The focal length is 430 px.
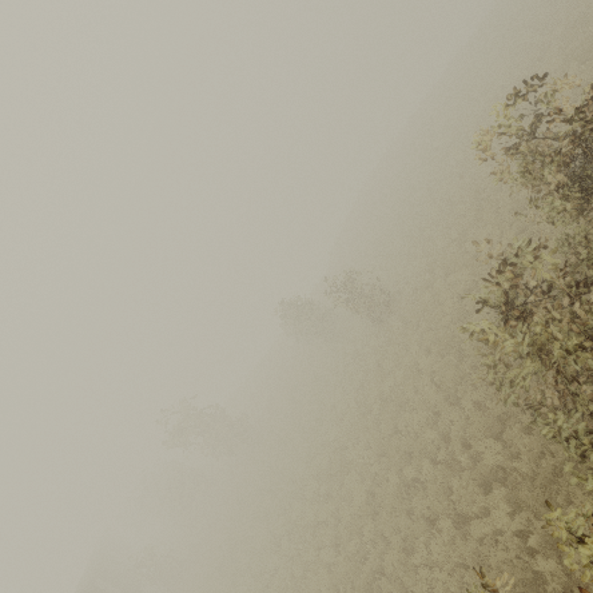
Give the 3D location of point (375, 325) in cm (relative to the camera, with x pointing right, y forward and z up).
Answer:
(383, 2127, -127)

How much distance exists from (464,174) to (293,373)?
1781 cm

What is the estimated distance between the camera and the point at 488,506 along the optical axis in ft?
31.0

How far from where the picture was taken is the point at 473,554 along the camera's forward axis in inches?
358

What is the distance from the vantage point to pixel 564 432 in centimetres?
642

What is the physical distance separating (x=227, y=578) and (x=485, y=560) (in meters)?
16.0

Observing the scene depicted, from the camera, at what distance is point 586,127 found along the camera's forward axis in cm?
574

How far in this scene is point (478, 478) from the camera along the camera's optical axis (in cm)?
982

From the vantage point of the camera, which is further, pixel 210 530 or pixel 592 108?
pixel 210 530

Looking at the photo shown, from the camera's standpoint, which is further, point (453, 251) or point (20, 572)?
point (20, 572)

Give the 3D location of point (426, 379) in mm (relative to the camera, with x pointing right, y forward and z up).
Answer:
(4074, 14052, -2533)

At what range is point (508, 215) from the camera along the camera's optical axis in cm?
1461

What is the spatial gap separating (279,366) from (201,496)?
11.7 m

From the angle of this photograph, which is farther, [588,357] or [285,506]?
[285,506]

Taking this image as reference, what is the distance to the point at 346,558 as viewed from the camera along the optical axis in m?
13.0

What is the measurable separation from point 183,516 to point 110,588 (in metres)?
6.95

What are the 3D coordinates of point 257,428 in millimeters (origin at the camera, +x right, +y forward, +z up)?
(-2968, 32721, -9509)

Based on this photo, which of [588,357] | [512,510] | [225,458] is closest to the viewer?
[588,357]

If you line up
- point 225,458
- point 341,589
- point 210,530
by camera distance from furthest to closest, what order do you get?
point 225,458, point 210,530, point 341,589

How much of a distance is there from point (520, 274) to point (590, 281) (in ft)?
3.46

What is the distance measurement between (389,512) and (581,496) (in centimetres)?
561
